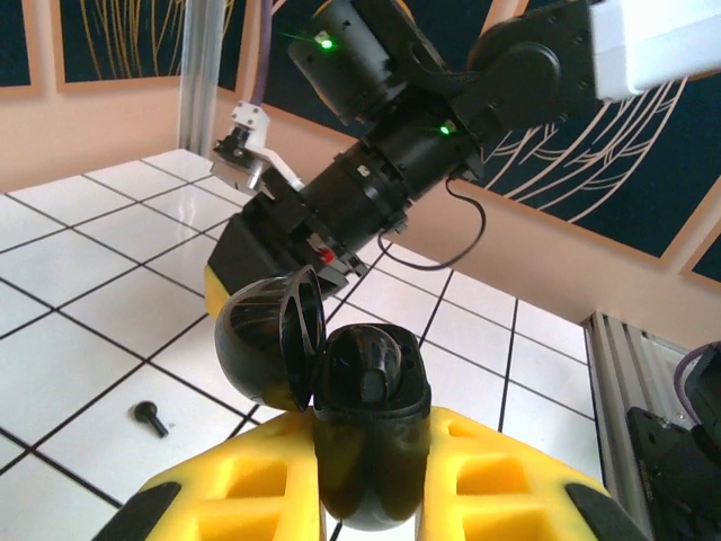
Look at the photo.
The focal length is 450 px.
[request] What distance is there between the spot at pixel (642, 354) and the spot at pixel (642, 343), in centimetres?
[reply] 3.1 centimetres
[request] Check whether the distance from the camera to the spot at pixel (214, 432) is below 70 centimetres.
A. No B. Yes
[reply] B
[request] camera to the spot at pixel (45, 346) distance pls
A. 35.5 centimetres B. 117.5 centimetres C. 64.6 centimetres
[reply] A
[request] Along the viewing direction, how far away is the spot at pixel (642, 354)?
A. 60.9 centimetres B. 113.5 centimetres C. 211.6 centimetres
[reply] A
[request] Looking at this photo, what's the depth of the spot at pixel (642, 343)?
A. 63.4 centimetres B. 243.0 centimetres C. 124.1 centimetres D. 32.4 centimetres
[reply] A
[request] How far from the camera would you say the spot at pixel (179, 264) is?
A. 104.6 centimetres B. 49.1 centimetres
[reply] B
